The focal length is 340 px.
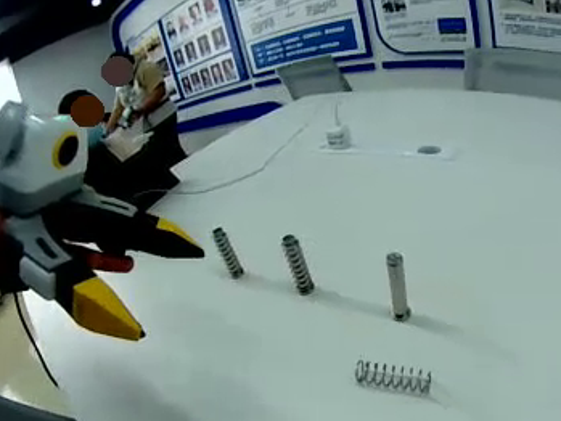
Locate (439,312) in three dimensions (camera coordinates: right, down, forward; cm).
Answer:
(12.2, 7.6, 23.1)

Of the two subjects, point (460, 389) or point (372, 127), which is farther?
point (372, 127)

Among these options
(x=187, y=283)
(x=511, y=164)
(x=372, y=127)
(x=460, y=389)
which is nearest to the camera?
(x=460, y=389)

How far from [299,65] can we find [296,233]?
1509 millimetres

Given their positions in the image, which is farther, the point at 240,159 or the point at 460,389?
the point at 240,159

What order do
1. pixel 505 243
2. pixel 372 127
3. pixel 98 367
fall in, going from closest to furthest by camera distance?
pixel 505 243, pixel 98 367, pixel 372 127

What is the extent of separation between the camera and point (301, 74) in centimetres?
166.0

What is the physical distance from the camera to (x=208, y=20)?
9.498ft

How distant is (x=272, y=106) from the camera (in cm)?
301.1

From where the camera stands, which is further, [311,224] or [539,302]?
[311,224]

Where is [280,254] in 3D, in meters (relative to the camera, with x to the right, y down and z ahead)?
(0.000, 0.048, 0.371)

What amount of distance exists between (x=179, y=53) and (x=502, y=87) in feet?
11.12

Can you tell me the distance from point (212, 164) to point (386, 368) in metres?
0.67

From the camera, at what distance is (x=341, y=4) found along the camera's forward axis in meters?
2.09

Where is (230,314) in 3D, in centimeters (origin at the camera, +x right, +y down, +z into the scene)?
(-4.9, 9.6, 30.9)

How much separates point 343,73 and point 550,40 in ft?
4.83

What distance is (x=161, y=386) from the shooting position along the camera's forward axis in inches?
9.97

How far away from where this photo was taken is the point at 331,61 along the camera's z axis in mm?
1814

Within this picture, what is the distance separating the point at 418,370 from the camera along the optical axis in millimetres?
194

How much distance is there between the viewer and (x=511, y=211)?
31.7cm

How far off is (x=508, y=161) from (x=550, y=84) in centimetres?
62.5

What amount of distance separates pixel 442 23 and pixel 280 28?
127.7 centimetres

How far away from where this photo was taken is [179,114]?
153.60 inches
